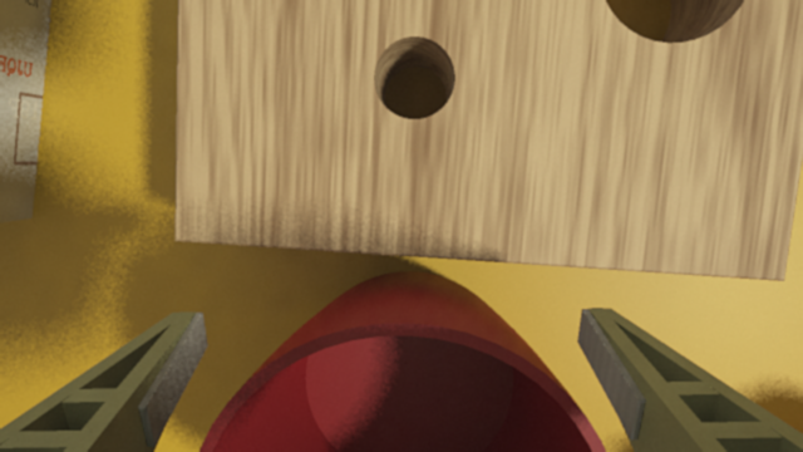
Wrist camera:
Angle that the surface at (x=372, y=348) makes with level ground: 0°
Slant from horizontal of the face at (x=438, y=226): 0°
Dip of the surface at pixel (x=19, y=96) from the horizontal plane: 90°
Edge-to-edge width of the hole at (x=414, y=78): 18 millimeters
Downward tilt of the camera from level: 83°
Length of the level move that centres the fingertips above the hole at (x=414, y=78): 49 millimeters
